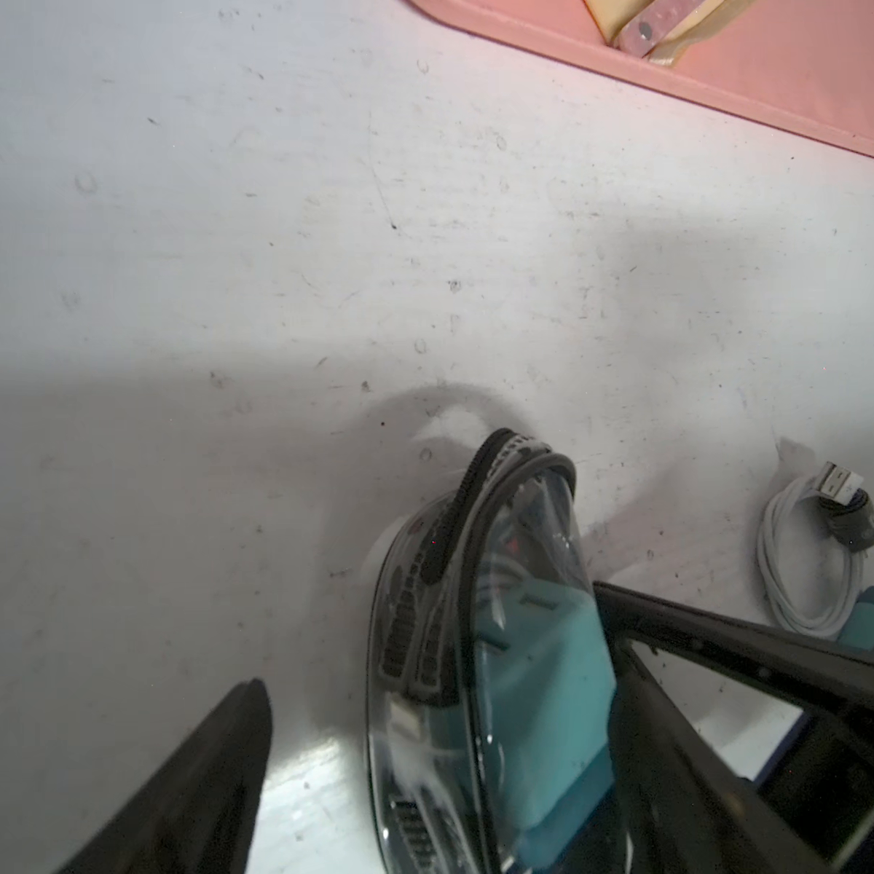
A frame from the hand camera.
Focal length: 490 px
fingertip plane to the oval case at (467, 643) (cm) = 0.9
